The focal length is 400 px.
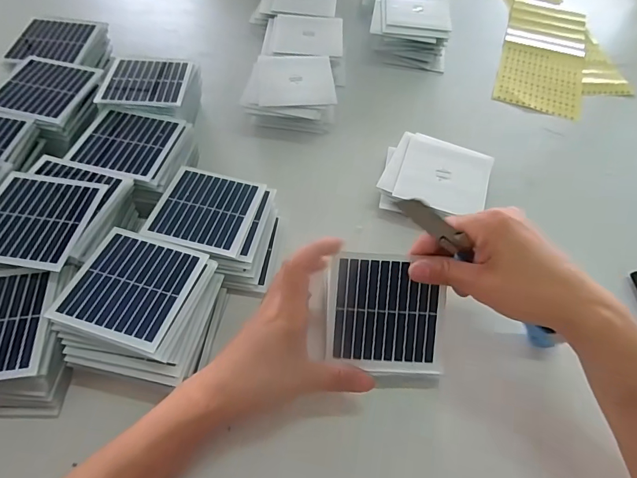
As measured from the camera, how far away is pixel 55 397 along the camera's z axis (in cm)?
30.0

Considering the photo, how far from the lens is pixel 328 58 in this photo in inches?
20.02

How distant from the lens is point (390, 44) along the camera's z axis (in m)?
0.546

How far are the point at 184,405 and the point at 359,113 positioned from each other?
1.289ft

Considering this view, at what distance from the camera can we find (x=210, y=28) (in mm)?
617

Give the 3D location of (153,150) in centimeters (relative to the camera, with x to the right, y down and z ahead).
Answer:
(-16.7, -9.0, 40.5)

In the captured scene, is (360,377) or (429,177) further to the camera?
(429,177)

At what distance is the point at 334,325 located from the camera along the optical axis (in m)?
0.311

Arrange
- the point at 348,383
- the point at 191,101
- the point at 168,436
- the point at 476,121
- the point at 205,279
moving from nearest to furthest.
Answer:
the point at 168,436
the point at 348,383
the point at 205,279
the point at 191,101
the point at 476,121

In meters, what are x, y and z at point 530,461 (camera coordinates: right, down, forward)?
(0.162, 0.170, 0.305)

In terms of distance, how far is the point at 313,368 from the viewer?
0.286 metres

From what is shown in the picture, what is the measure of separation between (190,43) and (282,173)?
0.960ft

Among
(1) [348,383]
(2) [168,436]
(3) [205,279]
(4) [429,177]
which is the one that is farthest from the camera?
(4) [429,177]

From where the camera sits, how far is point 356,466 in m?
0.305

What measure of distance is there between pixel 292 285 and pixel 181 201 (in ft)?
0.516

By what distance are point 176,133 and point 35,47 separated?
22.9 centimetres

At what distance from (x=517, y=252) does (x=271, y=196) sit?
230 mm

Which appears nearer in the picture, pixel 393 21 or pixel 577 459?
pixel 577 459

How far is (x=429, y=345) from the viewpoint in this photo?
31.3 cm

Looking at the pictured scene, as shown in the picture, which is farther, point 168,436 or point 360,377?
point 360,377

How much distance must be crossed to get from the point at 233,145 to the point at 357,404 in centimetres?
31.3

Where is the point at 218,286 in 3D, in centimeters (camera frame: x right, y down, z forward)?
(-8.6, 4.1, 34.4)

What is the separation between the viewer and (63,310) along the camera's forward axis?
302 millimetres
